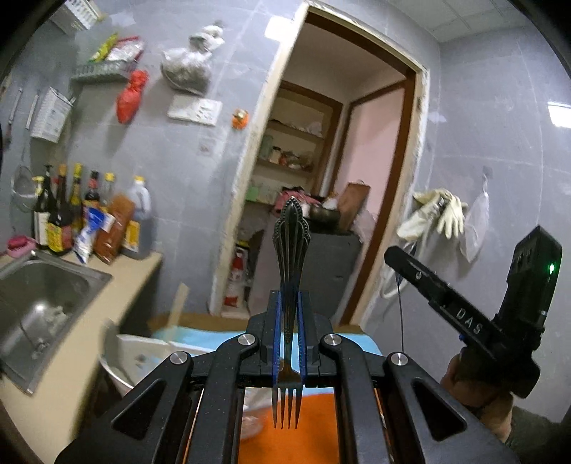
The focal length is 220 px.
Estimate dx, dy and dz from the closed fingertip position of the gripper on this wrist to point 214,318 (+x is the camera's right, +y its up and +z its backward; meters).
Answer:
(-0.154, -0.132, -0.300)

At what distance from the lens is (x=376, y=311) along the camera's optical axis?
40.76 inches

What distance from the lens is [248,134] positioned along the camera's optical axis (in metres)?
0.67

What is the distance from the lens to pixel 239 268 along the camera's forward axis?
1.74 meters

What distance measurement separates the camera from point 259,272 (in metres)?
1.61

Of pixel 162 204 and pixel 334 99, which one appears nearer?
pixel 162 204

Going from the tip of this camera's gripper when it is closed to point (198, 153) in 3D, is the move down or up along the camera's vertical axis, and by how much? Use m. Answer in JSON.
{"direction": "up", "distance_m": 0.320}

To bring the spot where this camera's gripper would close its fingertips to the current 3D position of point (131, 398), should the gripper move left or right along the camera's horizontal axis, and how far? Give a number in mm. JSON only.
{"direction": "left", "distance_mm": 47}

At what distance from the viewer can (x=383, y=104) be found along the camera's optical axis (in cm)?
131.7

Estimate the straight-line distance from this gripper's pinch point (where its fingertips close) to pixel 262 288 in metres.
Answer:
1.41

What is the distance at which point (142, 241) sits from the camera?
0.58 meters

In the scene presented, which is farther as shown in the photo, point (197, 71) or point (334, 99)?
point (334, 99)

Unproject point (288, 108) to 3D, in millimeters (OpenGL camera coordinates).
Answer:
(15, 1318, -1896)

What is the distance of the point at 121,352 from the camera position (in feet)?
0.52

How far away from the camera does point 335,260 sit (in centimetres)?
133.8

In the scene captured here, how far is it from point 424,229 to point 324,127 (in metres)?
1.62

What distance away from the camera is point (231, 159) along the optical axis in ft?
2.22

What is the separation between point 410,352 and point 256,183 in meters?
1.83

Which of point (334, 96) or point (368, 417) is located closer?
point (368, 417)

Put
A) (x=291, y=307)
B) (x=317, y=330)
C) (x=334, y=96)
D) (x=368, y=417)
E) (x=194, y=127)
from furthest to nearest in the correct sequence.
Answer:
(x=334, y=96) > (x=194, y=127) > (x=291, y=307) > (x=317, y=330) > (x=368, y=417)

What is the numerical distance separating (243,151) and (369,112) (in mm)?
1392

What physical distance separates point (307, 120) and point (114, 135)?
6.122 ft

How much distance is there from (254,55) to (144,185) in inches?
23.61

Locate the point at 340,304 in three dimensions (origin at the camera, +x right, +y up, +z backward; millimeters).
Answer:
(371, -438, -1446)

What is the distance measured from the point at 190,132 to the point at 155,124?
5.33 inches

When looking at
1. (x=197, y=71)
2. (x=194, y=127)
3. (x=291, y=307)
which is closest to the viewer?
(x=291, y=307)

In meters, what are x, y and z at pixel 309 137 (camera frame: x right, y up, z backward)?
(0.229, 1.028, -2.014)
